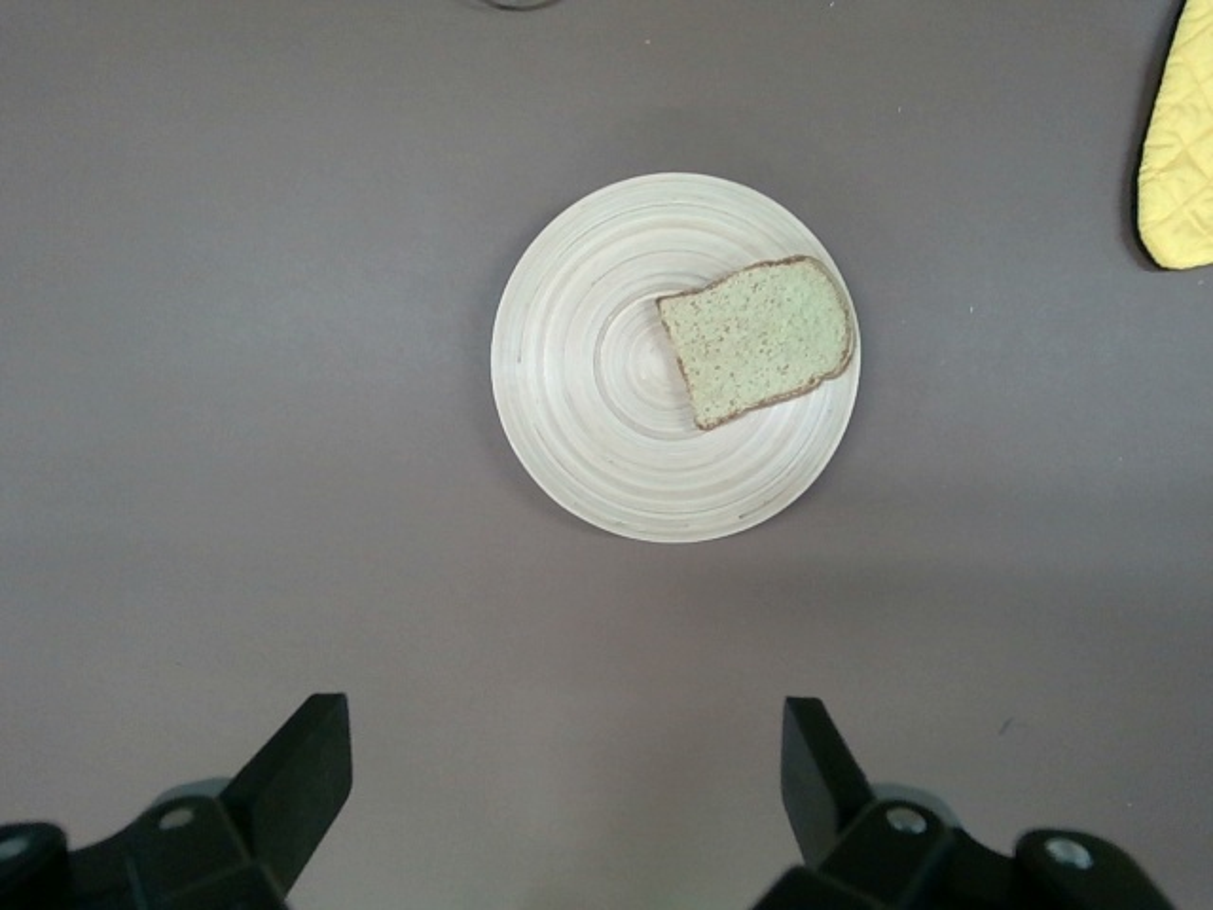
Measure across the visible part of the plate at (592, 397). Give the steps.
True size ≈ 30.5 cm
Opposite edges: (675, 173), (675, 541)
Apparent size = 541 - 173 = 368 px
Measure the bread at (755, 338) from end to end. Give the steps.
True size ≈ 14.5 cm
Opposite edges: (679, 366), (848, 304)
Apparent size = √((848 - 679)² + (366 - 304)²) = 180 px
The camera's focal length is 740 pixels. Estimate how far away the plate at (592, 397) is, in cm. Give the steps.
Depth = focal length × true size / apparent size = 740 × 30.5 / 368 = 61.3 cm
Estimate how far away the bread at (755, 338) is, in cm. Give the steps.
Depth = focal length × true size / apparent size = 740 × 14.5 / 180 = 59.6 cm
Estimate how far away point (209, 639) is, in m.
0.675
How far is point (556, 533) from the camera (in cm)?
66.3
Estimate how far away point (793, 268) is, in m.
0.585
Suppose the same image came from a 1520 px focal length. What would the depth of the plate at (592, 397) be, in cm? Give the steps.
Depth = focal length × true size / apparent size = 1520 × 30.5 / 368 = 126.0 cm
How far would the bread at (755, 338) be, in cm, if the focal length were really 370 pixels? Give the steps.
Depth = focal length × true size / apparent size = 370 × 14.5 / 180 = 29.8 cm
